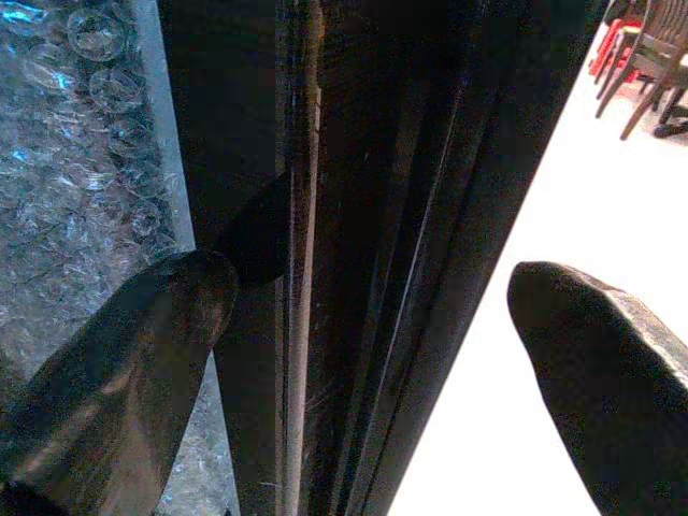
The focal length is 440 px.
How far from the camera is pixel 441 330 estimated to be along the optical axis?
132 millimetres

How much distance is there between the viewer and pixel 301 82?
7.7 cm

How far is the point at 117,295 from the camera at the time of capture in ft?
0.243

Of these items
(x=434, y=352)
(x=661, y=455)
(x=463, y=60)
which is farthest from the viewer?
(x=434, y=352)

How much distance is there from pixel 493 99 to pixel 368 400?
11.7cm

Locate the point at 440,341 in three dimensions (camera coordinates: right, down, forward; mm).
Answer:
(30, 28, 136)

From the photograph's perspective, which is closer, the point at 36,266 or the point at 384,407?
the point at 36,266

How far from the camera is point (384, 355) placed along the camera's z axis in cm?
14.6

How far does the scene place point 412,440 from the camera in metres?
0.178

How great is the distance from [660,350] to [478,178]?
4.9 cm

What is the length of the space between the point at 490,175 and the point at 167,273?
0.070 meters

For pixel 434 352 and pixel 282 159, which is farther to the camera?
pixel 434 352

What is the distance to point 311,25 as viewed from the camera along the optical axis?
0.230 ft

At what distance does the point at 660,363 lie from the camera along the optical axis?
6.2 centimetres

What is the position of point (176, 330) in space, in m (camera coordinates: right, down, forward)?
(-0.027, 0.012, 0.070)

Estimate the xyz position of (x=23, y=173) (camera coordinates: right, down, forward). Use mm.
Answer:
(-69, -17, 93)

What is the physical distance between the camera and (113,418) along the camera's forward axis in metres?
0.056

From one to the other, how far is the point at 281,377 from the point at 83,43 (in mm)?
94

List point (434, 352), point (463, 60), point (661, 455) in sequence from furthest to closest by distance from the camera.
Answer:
point (434, 352), point (463, 60), point (661, 455)

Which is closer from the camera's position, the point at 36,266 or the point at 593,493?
the point at 593,493

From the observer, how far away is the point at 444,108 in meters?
0.091

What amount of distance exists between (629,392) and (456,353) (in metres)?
0.076

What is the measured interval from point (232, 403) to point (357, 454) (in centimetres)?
7.8
